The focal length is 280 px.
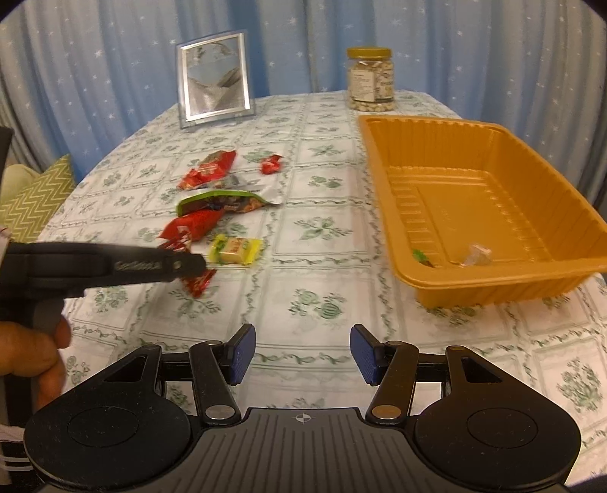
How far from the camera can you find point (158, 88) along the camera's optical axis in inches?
28.38

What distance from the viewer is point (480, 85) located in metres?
0.656

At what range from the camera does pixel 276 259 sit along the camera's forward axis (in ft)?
0.790

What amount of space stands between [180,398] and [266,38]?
0.815 m

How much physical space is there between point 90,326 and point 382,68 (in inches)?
23.97

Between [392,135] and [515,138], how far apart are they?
0.164 m

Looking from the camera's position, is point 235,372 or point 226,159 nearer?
point 235,372

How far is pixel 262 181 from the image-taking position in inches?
13.47

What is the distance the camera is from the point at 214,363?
79mm

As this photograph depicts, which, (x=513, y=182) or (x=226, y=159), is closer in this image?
(x=513, y=182)

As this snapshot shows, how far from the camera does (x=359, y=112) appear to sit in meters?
0.509

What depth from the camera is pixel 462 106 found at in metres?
0.729

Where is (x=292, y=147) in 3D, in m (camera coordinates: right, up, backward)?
(-0.014, 0.172, -0.399)

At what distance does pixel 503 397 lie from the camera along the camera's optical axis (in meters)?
0.053

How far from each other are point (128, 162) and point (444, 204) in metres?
0.563

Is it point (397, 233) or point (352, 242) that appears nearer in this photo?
point (397, 233)

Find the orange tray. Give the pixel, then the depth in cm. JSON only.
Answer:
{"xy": [489, 283], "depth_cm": 12.5}

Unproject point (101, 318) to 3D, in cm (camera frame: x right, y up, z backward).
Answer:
(-18.6, -5.2, -21.2)
